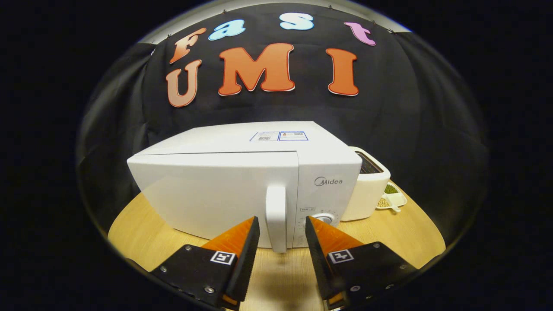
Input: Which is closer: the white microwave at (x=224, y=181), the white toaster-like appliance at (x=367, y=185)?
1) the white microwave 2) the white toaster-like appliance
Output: 1) the white microwave
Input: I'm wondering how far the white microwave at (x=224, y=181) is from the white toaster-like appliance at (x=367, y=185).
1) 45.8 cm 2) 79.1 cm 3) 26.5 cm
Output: 3) 26.5 cm
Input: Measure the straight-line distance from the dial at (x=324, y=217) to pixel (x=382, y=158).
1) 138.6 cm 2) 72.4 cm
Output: 2) 72.4 cm
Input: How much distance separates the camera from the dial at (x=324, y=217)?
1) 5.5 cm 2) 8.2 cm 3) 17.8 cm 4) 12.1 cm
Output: 3) 17.8 cm
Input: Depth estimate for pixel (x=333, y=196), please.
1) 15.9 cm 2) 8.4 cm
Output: 1) 15.9 cm
